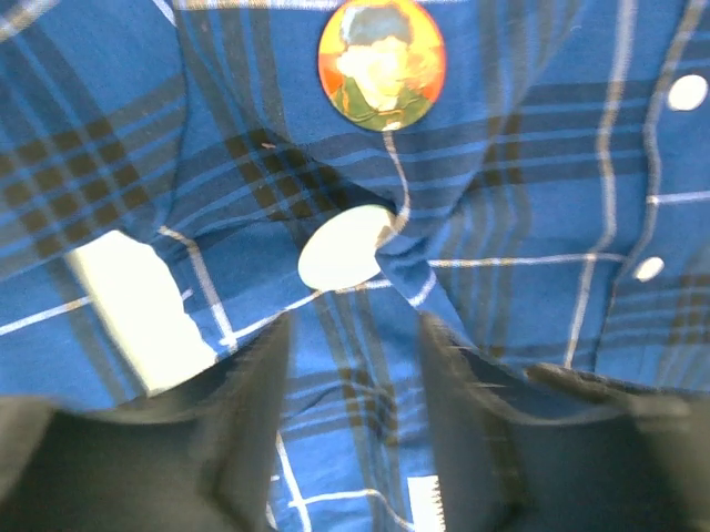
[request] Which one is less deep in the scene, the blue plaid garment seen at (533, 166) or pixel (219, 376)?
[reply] pixel (219, 376)
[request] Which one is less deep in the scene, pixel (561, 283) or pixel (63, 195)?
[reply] pixel (63, 195)
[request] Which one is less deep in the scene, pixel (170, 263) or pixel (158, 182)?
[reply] pixel (158, 182)
